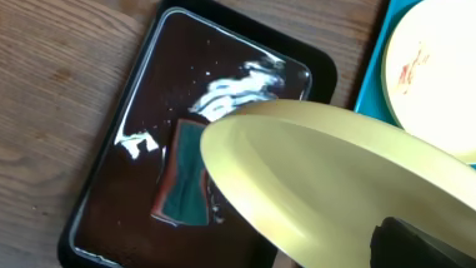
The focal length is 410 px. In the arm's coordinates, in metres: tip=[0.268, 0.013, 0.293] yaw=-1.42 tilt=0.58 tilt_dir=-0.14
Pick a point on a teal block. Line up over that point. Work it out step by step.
Teal block: at (183, 183)
Spot straight below the gripper: (117, 156)
Gap right in the image ≈ 0.064 m
Gap up in the image ≈ -0.026 m
Image right, in the arm's axes = (cos(yaw), sin(yaw)) = (cos(-1.42), sin(-1.42)) = (0.150, -0.989)
Image up, in the arm's axes = (-sin(yaw), cos(yaw)) = (0.989, 0.150)
Move = gap right * image right + gap up * image up = 0.064 * (0.150, -0.989) + (-0.026) * (0.989, 0.150) = (-0.016, -0.067) m
Target = tip + move = (0.268, 0.013) + (-0.016, -0.067) = (0.252, -0.054) m
Distance to move = sqrt((-0.016)^2 + (-0.067)^2) = 0.069 m
Lined up to begin with (within 0.02 m)? 0.069 >= 0.02, so no
